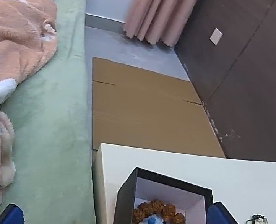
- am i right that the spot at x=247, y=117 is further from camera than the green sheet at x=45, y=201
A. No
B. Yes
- B
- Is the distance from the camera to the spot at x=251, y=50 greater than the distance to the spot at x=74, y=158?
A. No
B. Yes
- B
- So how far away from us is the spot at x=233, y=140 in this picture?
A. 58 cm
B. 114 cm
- B
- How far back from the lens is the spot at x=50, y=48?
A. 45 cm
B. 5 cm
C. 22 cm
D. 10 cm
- A
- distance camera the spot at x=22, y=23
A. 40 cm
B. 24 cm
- A
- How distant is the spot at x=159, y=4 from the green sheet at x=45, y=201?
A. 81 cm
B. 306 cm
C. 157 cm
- C
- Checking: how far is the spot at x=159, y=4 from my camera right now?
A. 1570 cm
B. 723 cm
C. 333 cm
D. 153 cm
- D
